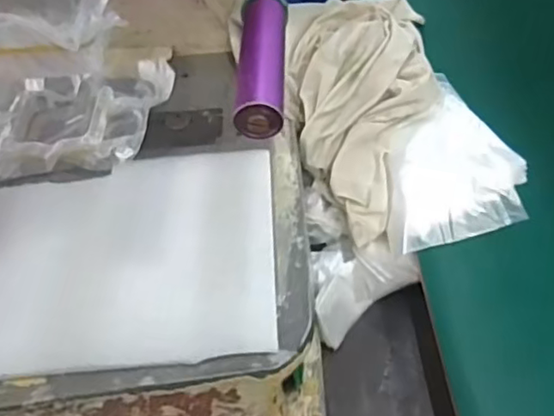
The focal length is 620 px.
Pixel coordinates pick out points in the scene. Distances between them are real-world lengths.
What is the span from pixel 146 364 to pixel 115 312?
0.148ft

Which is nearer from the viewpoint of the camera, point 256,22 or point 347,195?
point 256,22

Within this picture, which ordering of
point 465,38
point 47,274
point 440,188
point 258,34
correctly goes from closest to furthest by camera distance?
1. point 258,34
2. point 47,274
3. point 440,188
4. point 465,38

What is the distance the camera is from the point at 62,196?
0.545 metres

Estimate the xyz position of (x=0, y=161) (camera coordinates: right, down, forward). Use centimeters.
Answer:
(-22.1, -4.2, 55.6)

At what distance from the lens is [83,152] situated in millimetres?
551

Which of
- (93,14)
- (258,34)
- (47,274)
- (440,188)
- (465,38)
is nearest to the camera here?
(258,34)

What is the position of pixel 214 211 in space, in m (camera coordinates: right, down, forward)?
(-0.046, 0.001, 0.509)

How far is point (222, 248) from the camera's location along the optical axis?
48.9 cm

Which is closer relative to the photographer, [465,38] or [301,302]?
[301,302]

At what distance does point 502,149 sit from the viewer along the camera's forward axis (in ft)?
1.876

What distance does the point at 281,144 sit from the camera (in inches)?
22.61

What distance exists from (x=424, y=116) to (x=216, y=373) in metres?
0.314

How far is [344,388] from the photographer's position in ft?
1.684

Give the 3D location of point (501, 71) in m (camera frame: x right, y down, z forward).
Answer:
(0.286, -0.172, 0.745)

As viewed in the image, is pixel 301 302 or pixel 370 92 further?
pixel 370 92

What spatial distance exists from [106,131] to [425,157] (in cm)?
28.6

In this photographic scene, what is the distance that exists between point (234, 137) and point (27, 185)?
170 mm

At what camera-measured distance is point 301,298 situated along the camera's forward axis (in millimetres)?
472

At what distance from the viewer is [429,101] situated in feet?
1.947

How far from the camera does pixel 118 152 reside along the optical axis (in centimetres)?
54.9

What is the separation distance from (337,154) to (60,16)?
256 millimetres

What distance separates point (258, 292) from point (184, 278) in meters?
0.055
